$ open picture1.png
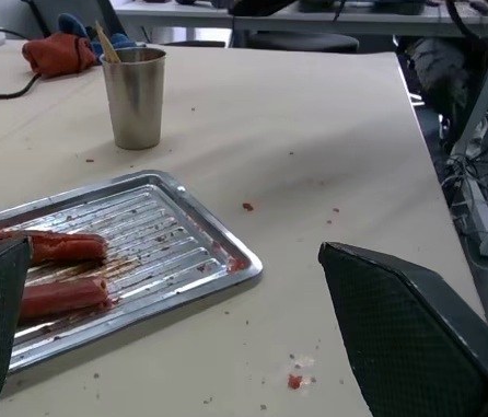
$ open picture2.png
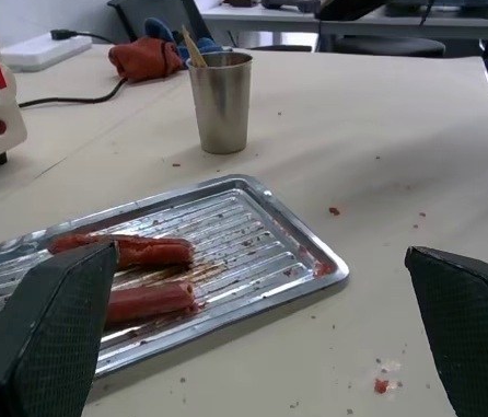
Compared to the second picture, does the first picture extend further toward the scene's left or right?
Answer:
Right
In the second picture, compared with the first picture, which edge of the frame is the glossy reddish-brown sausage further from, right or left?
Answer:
Left
